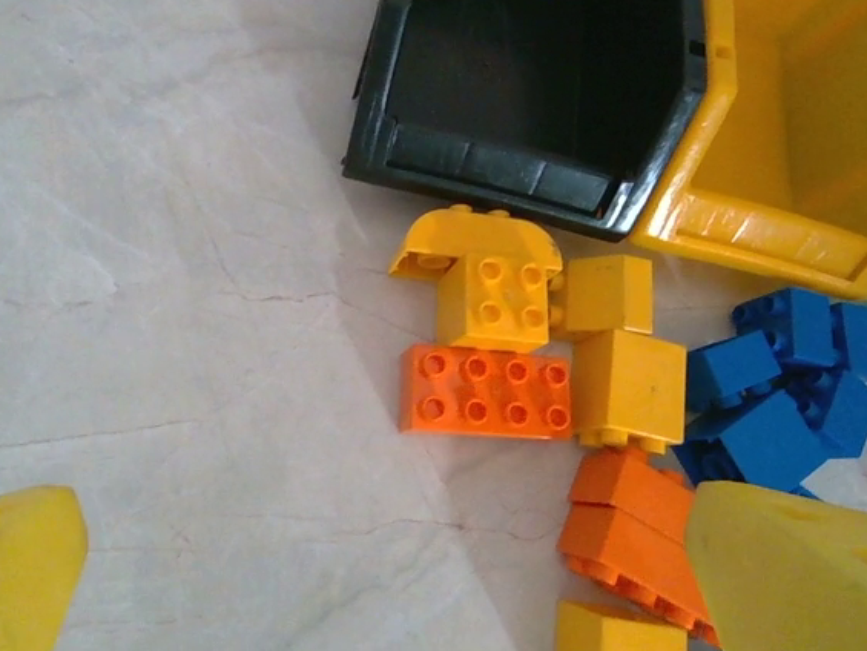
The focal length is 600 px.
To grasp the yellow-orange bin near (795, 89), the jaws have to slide right.
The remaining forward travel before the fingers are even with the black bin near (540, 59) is 9.9 in.
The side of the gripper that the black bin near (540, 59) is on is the right.
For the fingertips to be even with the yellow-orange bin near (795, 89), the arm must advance 10.5 in.
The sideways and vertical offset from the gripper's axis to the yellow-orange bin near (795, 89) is 8.8 in right and 1.1 in up.
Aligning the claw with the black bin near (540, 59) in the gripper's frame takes 3.2 in right and 1.7 in up.
